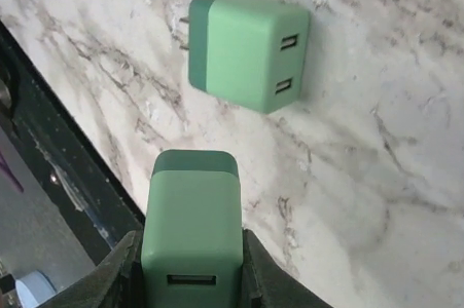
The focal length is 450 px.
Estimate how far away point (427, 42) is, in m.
0.15
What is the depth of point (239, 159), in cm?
24.0
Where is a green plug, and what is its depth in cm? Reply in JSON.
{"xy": [248, 30], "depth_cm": 17.0}
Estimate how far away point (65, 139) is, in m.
0.40
